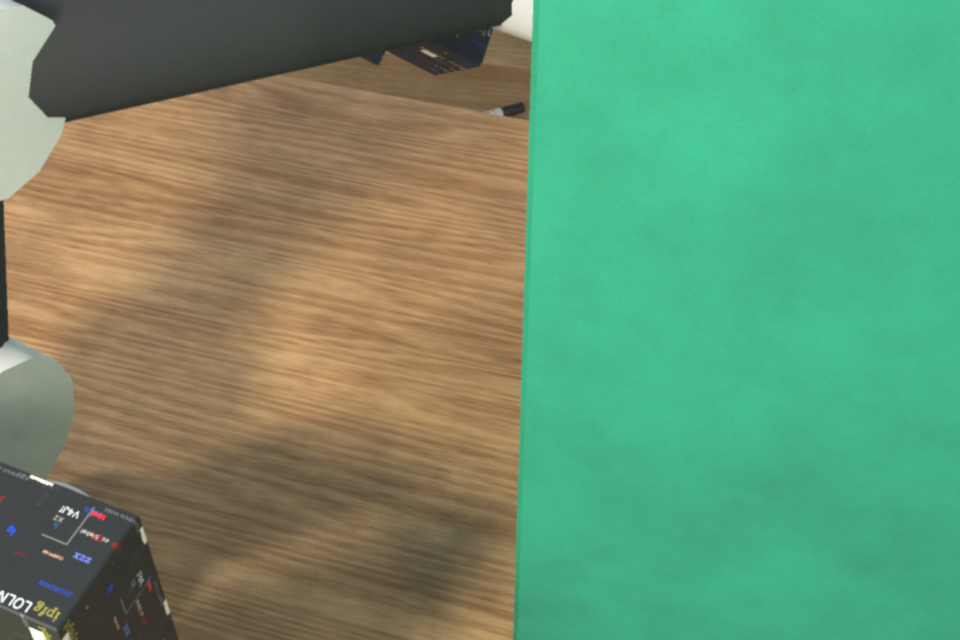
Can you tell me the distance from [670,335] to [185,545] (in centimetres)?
55.2

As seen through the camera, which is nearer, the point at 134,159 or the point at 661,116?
the point at 661,116

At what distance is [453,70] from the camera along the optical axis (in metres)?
1.041

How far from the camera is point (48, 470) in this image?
0.784 m

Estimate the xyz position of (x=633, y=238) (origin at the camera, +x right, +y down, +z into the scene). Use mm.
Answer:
(46, -24, 425)

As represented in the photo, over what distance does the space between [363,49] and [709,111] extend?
15.69 inches

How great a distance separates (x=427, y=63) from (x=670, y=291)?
2.098 feet

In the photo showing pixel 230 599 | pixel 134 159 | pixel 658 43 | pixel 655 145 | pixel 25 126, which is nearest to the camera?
pixel 658 43

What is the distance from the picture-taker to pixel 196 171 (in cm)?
116.2

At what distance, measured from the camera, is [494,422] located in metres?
0.989

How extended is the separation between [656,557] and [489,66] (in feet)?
6.029

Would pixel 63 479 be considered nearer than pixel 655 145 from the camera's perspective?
No

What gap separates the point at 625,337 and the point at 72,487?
56.0cm

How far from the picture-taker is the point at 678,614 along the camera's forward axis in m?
0.572

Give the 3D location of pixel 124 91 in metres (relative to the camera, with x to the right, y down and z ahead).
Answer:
(-0.171, -0.110, 0.683)

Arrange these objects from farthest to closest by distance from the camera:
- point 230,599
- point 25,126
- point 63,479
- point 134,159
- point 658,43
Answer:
point 134,159
point 63,479
point 230,599
point 25,126
point 658,43

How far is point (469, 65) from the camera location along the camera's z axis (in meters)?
1.018

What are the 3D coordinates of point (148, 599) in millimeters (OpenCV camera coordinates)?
(-141, 119, 606)

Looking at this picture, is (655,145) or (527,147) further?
(527,147)

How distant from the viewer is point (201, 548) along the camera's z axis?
92.1 cm

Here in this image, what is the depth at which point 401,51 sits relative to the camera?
1.033 meters

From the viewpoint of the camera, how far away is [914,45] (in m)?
0.352

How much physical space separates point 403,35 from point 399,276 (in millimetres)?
347
